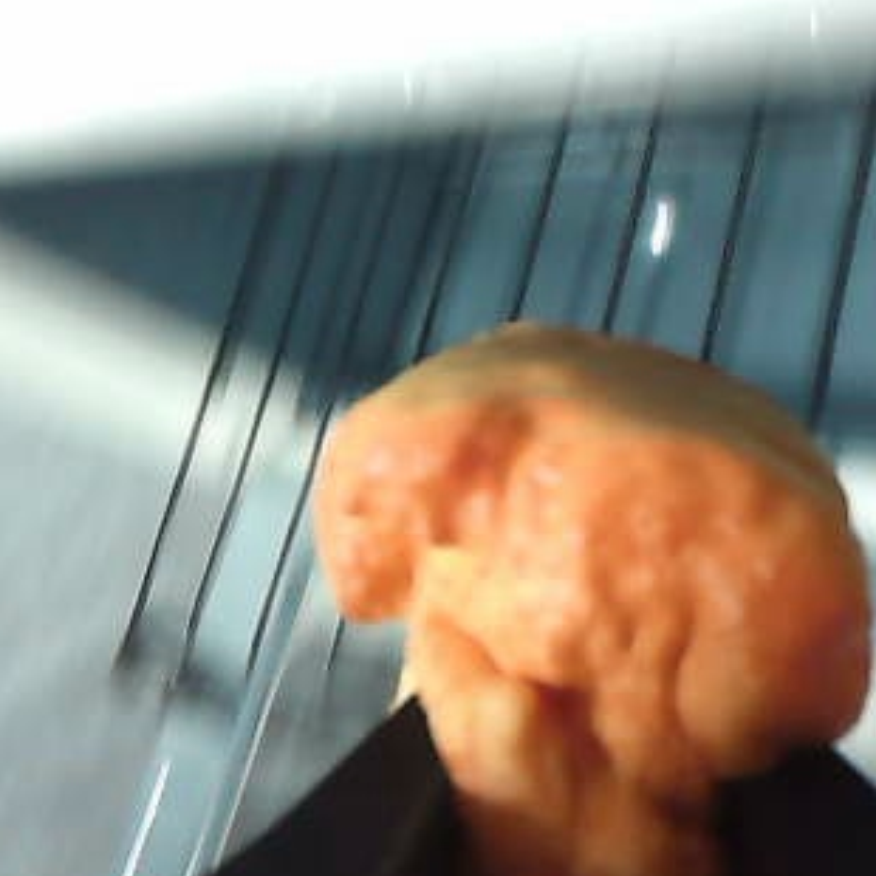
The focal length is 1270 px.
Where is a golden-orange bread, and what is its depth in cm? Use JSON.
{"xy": [608, 538], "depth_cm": 8.9}
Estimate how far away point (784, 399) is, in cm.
26.6
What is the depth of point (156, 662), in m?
0.396
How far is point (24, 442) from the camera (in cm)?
49.0
